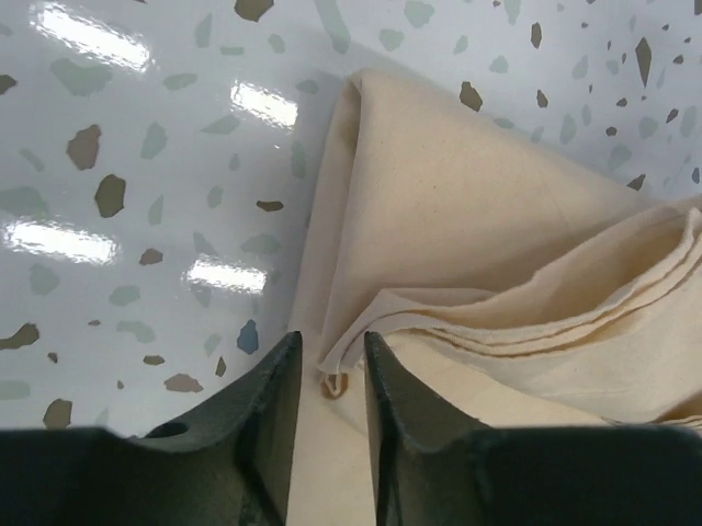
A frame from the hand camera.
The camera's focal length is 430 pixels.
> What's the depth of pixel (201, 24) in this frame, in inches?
~7.5 inches
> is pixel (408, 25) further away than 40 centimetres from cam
no
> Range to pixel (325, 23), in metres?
~0.211 metres
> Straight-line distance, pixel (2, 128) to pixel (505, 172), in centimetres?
~21.7 centimetres
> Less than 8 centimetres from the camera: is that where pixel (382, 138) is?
no
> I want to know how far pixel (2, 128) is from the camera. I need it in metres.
~0.176 metres
